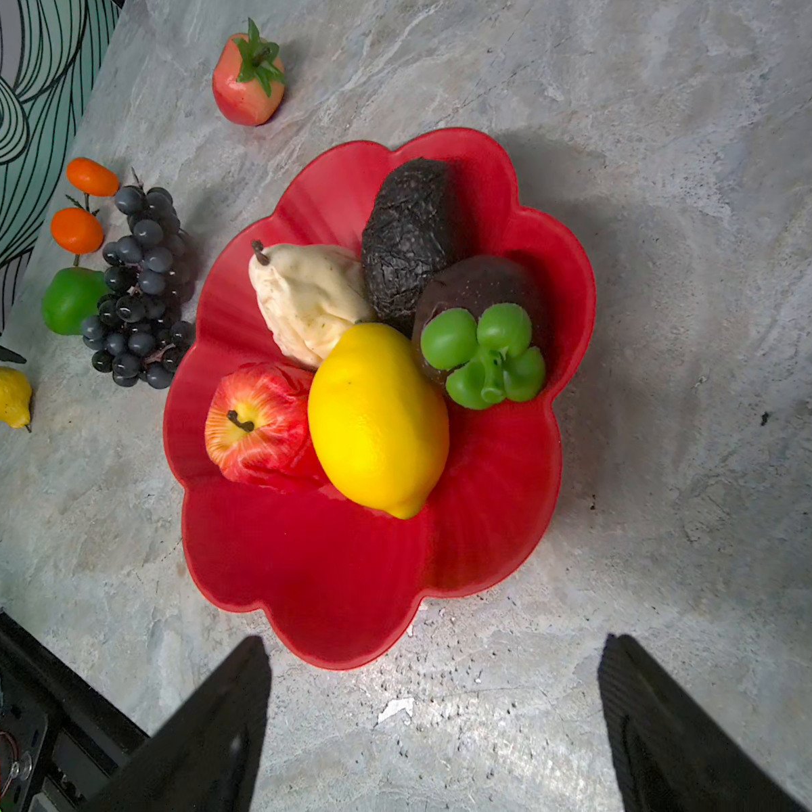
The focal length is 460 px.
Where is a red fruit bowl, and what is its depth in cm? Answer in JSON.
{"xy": [326, 561], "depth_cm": 24.1}
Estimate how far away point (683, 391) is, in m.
0.20
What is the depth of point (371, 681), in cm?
23.6
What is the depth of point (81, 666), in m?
0.34
